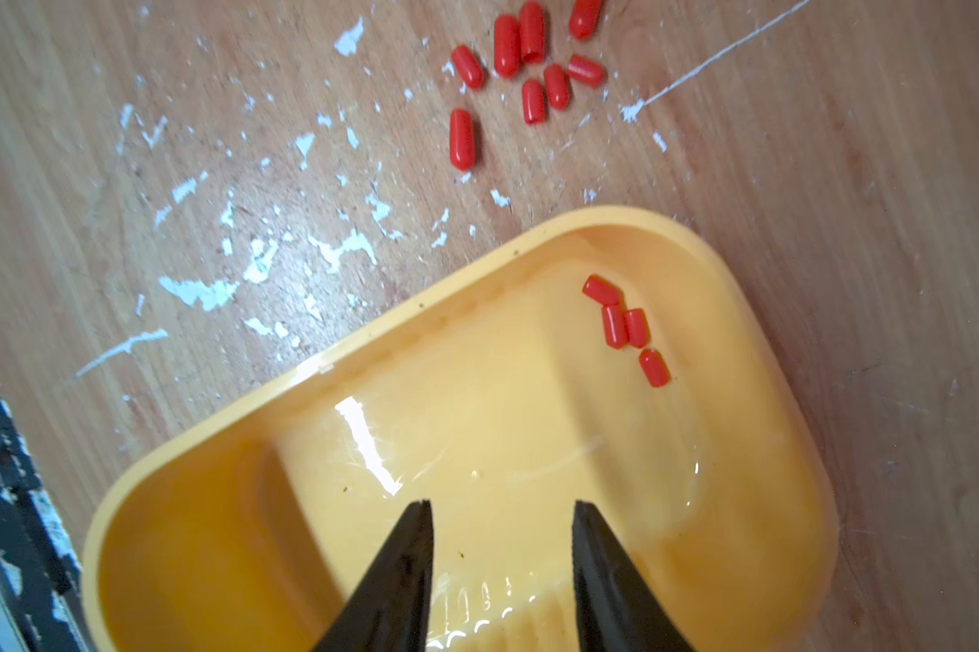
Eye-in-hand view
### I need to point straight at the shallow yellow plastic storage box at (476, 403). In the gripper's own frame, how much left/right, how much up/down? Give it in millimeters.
20 millimetres to the left; 33 millimetres down.

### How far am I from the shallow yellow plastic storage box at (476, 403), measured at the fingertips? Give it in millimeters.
97 millimetres.

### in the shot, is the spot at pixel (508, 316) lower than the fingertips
No.

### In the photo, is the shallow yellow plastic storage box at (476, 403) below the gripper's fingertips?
No.

